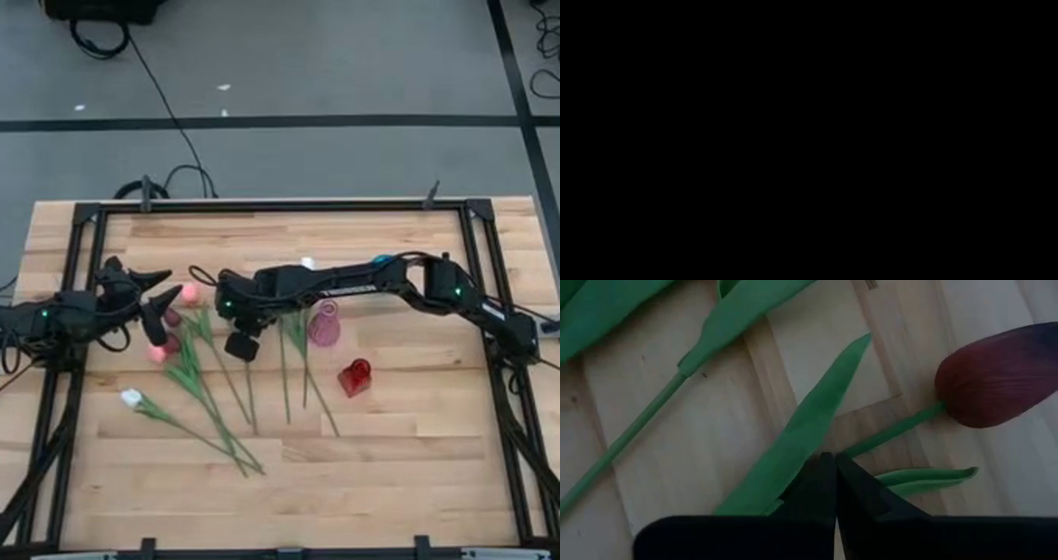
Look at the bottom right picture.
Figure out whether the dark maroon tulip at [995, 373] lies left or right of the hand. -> right
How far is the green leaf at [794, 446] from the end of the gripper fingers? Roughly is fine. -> ~0.02 m
